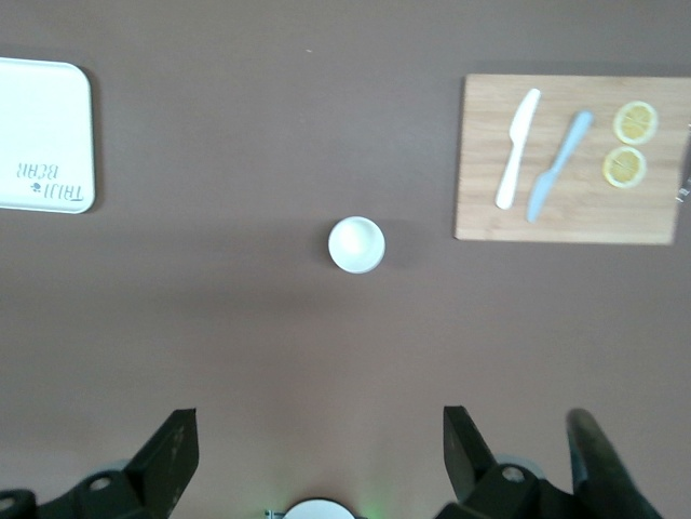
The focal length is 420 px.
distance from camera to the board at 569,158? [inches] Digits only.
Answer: 24.5
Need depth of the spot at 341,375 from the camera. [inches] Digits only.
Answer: 27.7
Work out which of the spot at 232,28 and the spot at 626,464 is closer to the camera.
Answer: spot at 232,28
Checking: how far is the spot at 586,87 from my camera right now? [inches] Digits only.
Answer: 23.8
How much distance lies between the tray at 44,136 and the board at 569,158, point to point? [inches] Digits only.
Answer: 31.4
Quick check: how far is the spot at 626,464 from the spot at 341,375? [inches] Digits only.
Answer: 20.7
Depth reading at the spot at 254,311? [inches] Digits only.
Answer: 27.0
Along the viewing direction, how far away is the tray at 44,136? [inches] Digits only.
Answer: 25.0
